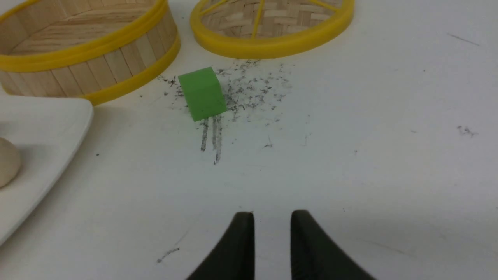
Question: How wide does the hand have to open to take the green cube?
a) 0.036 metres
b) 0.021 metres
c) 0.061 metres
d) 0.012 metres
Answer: a)

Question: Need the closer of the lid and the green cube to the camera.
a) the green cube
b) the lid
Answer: a)

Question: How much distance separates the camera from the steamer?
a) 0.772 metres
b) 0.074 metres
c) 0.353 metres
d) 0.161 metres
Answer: c)

